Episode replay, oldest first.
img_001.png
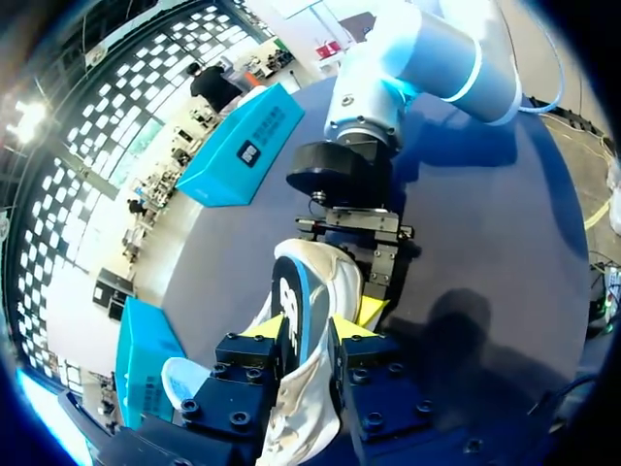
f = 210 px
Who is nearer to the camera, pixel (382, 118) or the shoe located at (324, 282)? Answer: The shoe located at (324, 282).
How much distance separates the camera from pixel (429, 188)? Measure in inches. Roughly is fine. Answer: About 9 inches.
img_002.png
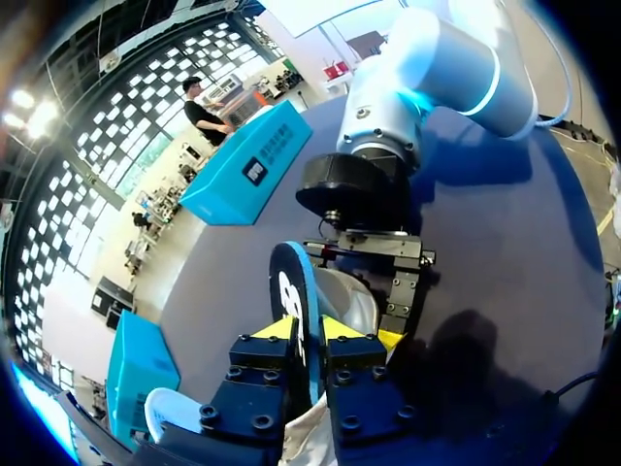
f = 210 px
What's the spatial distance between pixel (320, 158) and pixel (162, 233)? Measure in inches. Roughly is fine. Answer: About 277 inches.
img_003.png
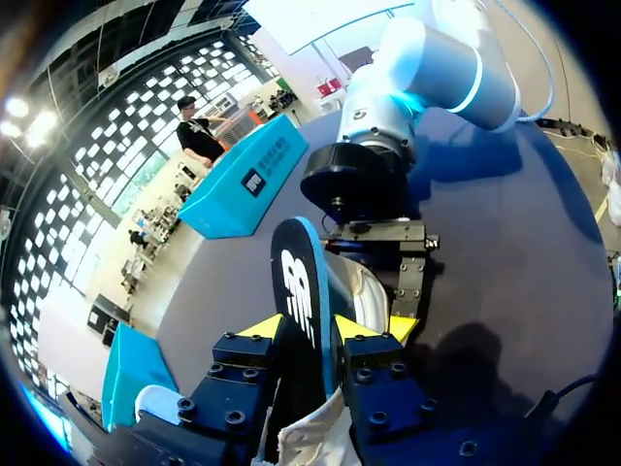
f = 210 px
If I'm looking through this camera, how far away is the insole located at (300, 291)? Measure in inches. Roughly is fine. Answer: About 4 inches.
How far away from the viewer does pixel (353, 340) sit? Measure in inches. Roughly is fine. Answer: About 3 inches.
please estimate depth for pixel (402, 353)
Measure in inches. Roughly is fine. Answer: About 3 inches.
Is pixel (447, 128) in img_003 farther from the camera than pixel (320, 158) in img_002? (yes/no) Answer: Yes.
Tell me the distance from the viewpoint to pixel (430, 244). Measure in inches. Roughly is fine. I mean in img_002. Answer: About 8 inches.
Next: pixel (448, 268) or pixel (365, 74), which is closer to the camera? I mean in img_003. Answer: Pixel (448, 268).
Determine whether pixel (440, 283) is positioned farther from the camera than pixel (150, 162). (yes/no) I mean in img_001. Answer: No.
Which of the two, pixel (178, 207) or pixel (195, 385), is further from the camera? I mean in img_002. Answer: Pixel (178, 207).
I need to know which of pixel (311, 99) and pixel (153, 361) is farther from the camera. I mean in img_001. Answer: Pixel (311, 99).
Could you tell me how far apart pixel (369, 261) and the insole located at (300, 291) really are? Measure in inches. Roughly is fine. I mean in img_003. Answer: About 6 inches.
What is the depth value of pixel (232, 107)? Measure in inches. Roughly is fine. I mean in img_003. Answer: About 100 inches.
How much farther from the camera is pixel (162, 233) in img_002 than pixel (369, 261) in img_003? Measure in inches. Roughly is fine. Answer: 202 inches.
